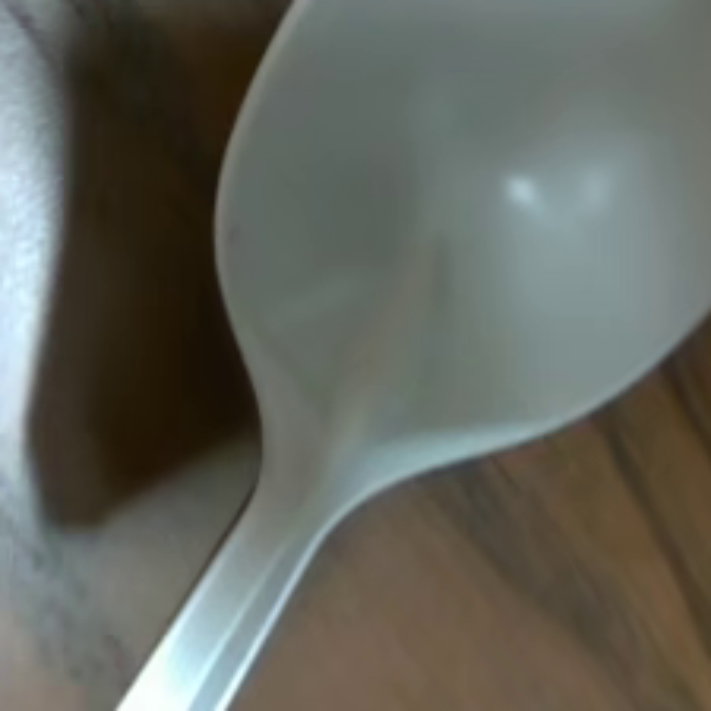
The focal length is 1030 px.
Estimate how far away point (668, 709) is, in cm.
11.1
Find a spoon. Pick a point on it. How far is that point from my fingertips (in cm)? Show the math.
Where the fingertips would meet: pixel (365, 658), depth ≈ 9.5 cm
Spoon: pixel (551, 83), depth ≈ 7.3 cm
Ahead = object depth − fingertip depth = 7.3 − 9.5 = -2.2 cm
Right of the fingertips ≈ 1.3 cm
Down from the fingertips ≈ -4.9 cm
Straight-line distance = √(ahead² + right² + down²) = √((-2.2)² + 1.3² + (-4.9)²) = 5.5 cm
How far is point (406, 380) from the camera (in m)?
0.09
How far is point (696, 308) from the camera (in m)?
0.08
